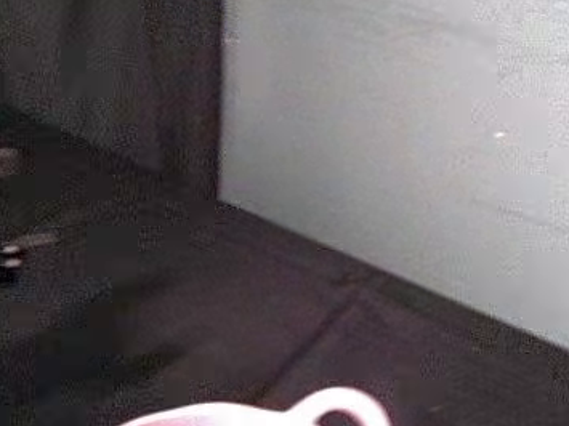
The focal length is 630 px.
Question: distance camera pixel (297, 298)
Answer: 508 millimetres.

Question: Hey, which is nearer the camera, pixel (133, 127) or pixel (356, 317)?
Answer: Pixel (356, 317).

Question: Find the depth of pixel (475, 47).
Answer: 755 millimetres.

